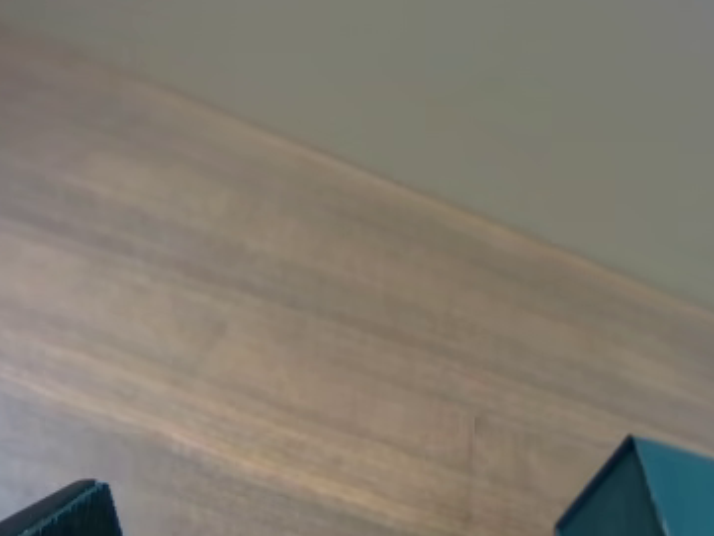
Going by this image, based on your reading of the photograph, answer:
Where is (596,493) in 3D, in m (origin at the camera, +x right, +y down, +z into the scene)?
(0.126, 0.119, 0.322)

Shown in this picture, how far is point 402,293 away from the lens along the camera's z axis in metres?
0.48

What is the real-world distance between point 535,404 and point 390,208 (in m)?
0.24

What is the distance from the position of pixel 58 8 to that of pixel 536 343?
0.52m

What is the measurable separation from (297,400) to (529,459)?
0.473 feet

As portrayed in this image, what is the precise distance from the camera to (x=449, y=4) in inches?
21.41

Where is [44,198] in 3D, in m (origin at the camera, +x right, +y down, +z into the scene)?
(-0.200, -0.044, 0.437)

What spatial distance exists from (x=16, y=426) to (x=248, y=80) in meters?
0.40

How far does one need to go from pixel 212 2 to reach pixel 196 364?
36.3 cm

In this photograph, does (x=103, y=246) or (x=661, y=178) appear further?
(x=661, y=178)

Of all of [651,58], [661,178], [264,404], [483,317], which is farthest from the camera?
[661,178]

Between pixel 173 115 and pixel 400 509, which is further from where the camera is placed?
pixel 173 115

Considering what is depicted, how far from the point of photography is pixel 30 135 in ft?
1.62

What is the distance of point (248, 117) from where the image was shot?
2.073 feet

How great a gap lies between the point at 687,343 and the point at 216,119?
0.48 meters

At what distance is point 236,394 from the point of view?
35.1cm

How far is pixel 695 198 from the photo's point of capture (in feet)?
1.93

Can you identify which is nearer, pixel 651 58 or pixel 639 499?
pixel 639 499

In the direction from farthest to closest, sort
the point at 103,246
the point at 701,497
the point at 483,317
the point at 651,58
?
1. the point at 651,58
2. the point at 483,317
3. the point at 103,246
4. the point at 701,497

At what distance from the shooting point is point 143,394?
333mm

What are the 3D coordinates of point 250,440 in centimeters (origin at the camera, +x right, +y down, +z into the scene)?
(-5.3, 8.7, 33.0)

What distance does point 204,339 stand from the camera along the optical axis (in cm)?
37.9

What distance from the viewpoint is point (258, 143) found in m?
0.60
